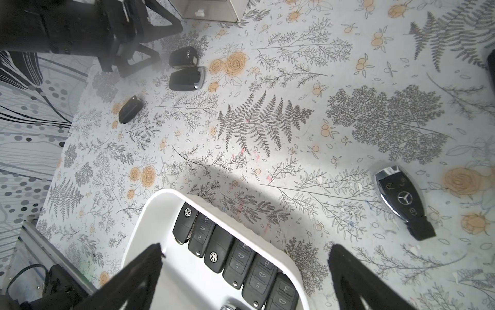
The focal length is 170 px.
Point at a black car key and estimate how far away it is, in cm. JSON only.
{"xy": [241, 255], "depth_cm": 23.7}
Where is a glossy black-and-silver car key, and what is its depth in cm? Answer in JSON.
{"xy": [399, 195], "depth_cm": 18.8}
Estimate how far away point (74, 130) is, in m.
0.483
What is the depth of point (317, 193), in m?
0.232
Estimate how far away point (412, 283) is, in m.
0.184
